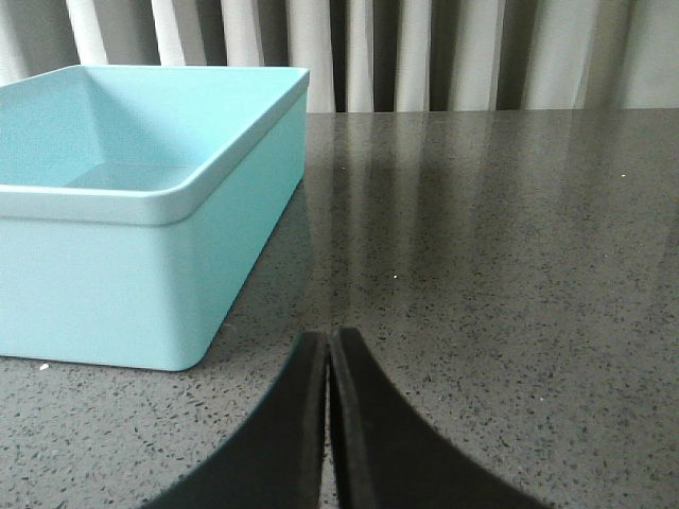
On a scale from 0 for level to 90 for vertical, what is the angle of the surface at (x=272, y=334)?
0 deg
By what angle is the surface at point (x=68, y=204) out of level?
82 deg
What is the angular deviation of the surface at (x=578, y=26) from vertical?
1 deg
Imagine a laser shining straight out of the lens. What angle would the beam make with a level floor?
29 deg
